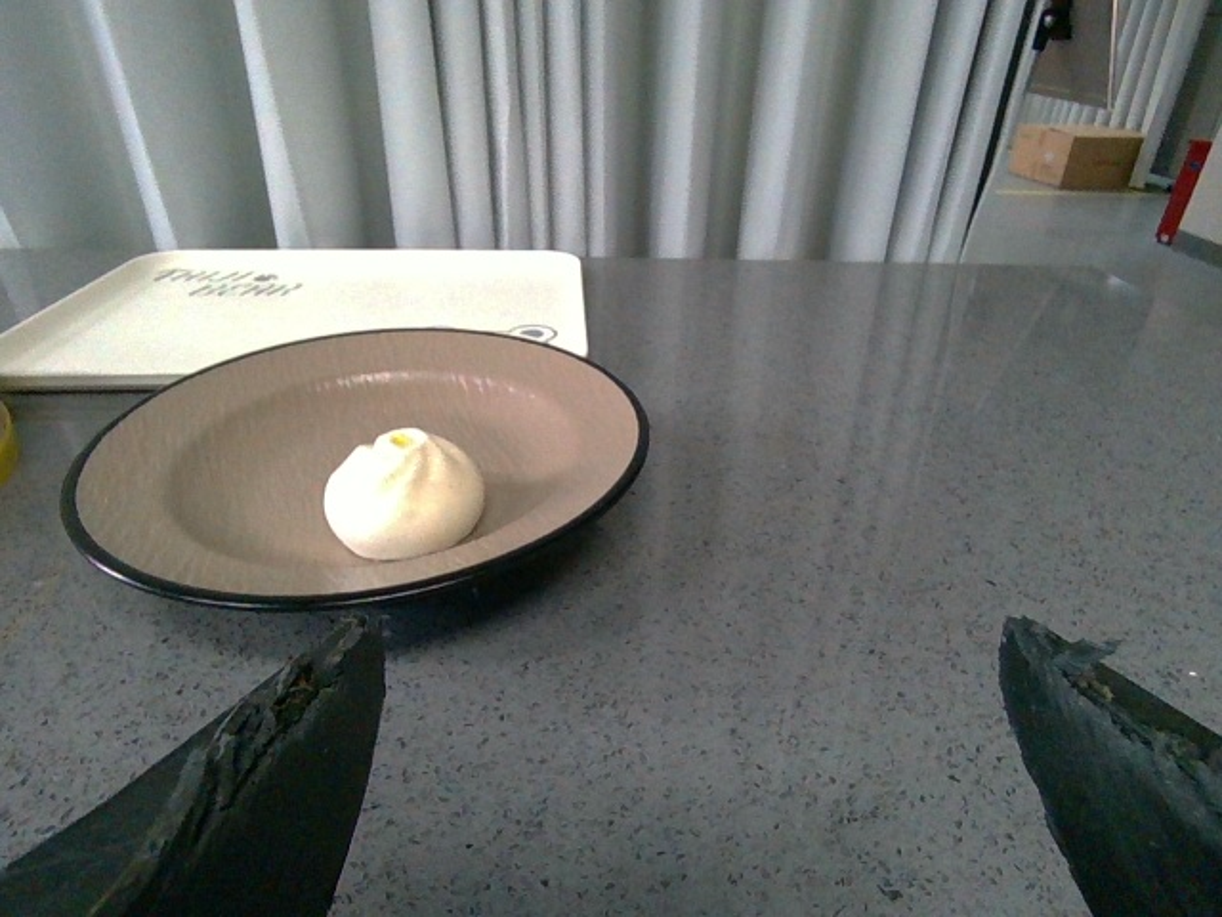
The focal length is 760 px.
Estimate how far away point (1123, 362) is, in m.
0.519
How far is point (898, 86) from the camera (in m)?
0.651
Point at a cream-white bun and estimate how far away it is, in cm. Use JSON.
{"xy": [401, 493], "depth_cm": 25.9}
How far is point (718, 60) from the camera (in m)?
0.648
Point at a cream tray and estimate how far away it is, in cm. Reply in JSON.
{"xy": [346, 285], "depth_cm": 61.6}
